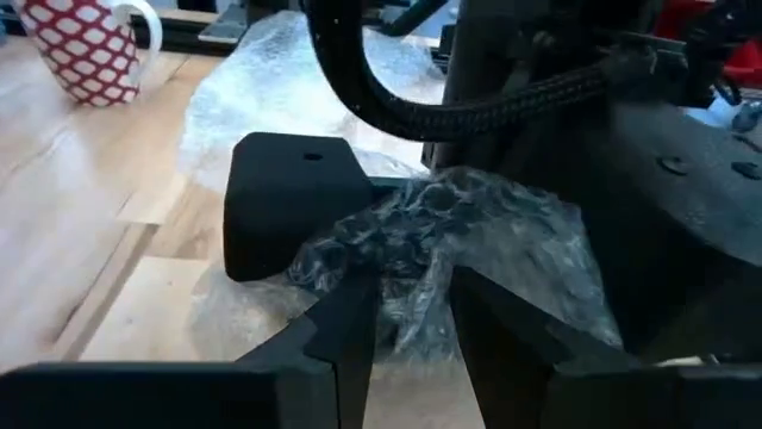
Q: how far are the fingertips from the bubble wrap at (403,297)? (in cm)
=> 0.6 cm
